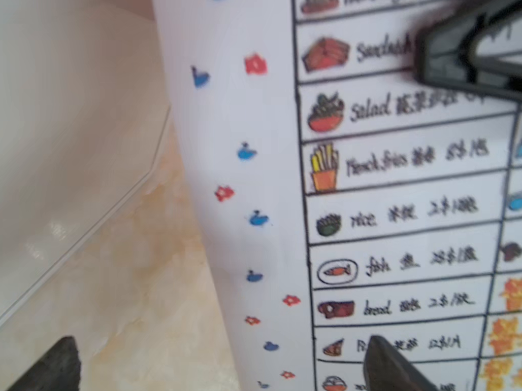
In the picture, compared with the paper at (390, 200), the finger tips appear lower.
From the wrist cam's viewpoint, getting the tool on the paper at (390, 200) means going up.
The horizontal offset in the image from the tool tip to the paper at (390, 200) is 58 mm right.
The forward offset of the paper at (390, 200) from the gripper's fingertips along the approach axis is 38 mm.
